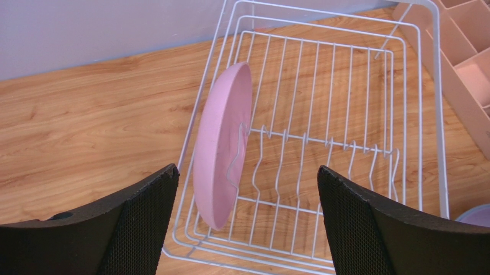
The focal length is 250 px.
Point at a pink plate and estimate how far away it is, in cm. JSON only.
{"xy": [228, 89], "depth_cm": 22.3}
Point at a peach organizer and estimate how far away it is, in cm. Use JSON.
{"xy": [465, 13], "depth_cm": 41.0}
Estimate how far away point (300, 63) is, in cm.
46.3
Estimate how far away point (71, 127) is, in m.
0.428
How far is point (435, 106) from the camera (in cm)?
42.8
